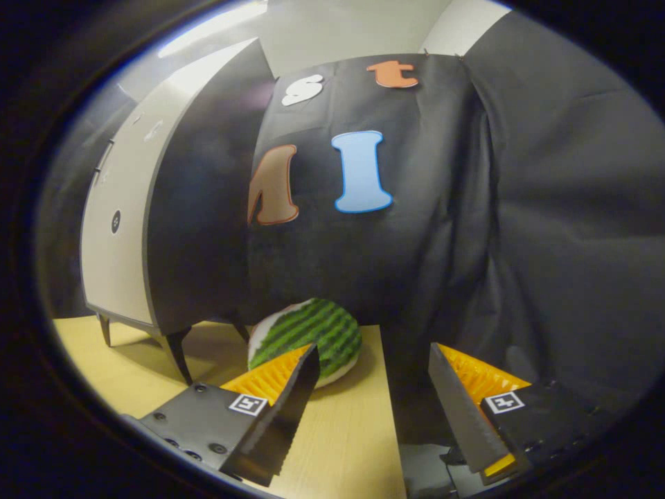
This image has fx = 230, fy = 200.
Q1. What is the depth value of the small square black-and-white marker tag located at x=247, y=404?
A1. ~6.7 centimetres.

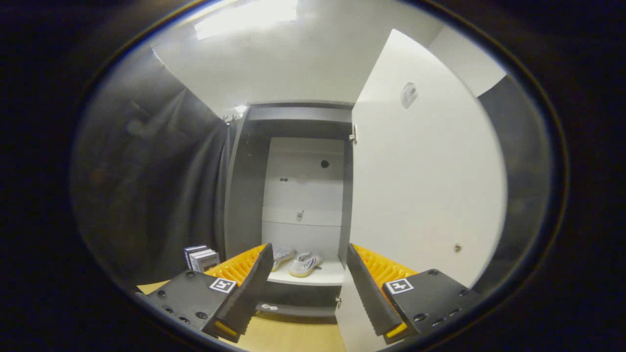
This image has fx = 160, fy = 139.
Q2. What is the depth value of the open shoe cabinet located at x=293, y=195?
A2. ~67.8 centimetres.

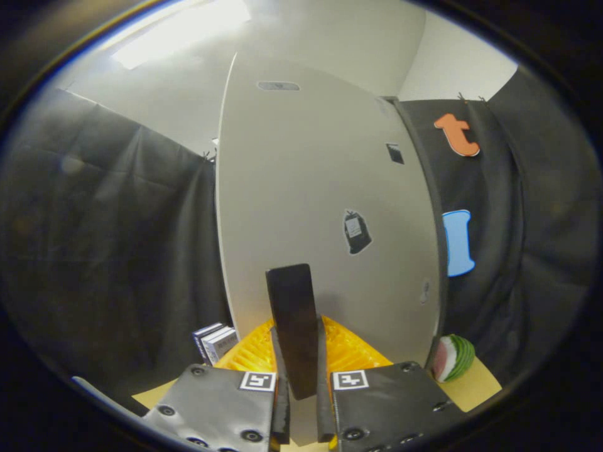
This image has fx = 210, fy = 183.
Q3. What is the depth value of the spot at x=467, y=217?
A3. ~64.8 centimetres.

